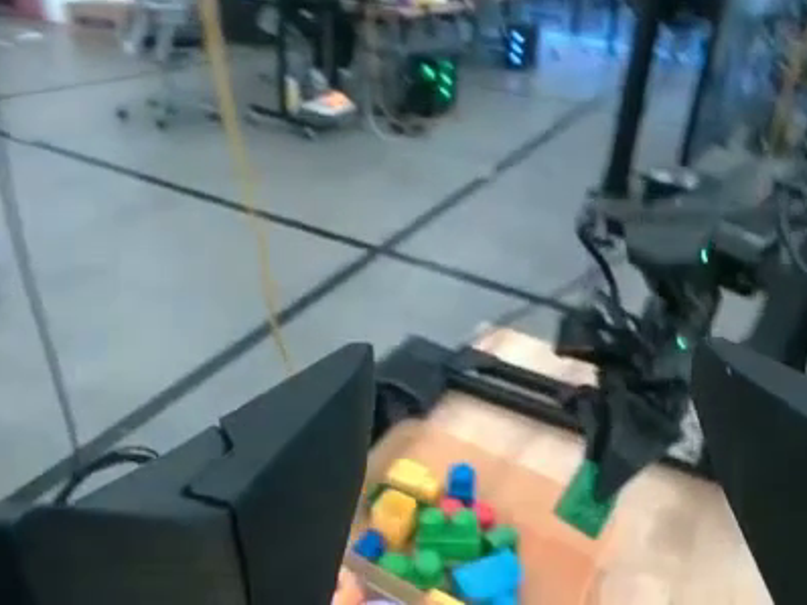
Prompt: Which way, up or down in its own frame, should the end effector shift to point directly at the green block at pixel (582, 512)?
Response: Down.

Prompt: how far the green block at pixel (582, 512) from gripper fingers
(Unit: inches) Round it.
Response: 17in.

